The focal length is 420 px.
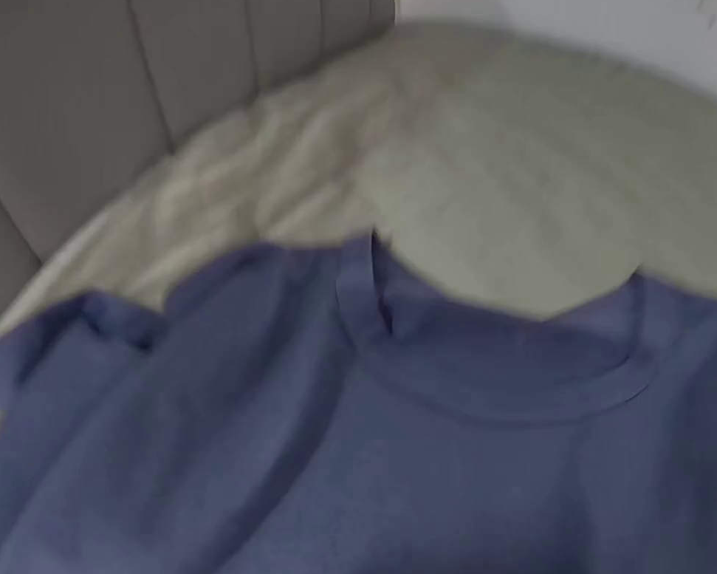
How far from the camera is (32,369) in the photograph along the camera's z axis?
227 mm

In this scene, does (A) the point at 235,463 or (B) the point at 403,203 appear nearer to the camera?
(A) the point at 235,463

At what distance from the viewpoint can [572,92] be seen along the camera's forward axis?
486 millimetres

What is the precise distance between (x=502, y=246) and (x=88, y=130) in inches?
13.46

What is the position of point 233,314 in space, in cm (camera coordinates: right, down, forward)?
(-7.0, 1.3, 23.0)

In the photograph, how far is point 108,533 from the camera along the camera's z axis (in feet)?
0.470

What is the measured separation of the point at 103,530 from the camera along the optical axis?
0.476 ft

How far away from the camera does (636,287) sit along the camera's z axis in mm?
230

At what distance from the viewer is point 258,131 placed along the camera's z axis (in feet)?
1.370

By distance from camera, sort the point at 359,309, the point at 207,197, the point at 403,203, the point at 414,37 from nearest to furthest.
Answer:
the point at 359,309
the point at 403,203
the point at 207,197
the point at 414,37

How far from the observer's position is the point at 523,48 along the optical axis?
64.1 centimetres

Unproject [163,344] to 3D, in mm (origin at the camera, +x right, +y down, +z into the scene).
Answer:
(-111, 28, 222)

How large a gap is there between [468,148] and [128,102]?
1.004 ft

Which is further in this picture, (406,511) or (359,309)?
(359,309)

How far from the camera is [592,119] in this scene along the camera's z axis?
1.395 ft

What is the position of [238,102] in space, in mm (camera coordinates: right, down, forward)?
(-140, -224, 465)

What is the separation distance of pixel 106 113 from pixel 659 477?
46.0cm

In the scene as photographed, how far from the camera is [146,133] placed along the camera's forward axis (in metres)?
0.362

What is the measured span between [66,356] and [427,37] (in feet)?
2.405

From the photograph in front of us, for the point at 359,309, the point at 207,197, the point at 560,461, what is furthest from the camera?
the point at 207,197

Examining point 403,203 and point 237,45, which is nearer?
point 403,203

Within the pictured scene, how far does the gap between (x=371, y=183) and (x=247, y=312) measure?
0.151 meters

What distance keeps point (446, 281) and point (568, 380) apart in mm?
93
